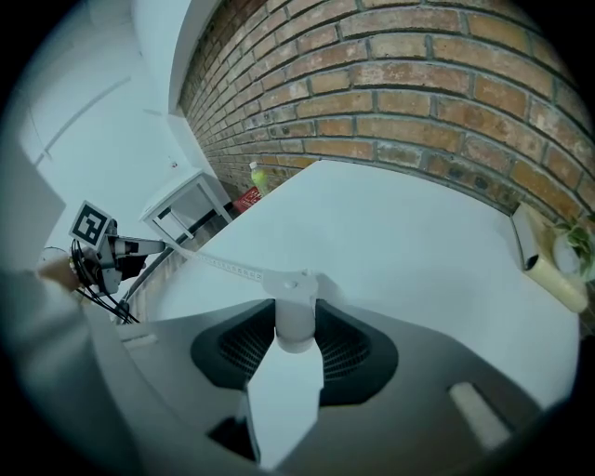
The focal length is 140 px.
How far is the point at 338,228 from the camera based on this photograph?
21.7cm

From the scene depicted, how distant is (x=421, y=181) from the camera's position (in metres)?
0.242

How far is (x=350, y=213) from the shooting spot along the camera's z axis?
0.232 metres

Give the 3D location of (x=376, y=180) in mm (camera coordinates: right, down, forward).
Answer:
(175, -117, 278)

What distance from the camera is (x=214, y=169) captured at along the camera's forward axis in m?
1.384

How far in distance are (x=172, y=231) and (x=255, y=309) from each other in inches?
82.80

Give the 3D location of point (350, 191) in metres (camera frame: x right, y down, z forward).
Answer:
(0.109, -0.088, 0.273)

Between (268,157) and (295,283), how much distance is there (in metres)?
0.647

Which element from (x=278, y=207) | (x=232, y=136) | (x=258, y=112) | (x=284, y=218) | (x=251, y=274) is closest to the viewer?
(x=251, y=274)

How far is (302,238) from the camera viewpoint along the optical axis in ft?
0.725

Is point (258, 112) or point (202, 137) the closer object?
point (258, 112)

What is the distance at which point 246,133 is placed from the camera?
576mm

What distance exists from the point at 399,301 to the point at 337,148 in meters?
0.395

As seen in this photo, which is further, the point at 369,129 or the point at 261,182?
the point at 261,182

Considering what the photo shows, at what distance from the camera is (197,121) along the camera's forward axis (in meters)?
0.844

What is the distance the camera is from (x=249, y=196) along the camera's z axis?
2.682 feet

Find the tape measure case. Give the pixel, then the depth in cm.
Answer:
[290,296], 10.2 cm

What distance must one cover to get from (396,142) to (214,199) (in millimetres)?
1204
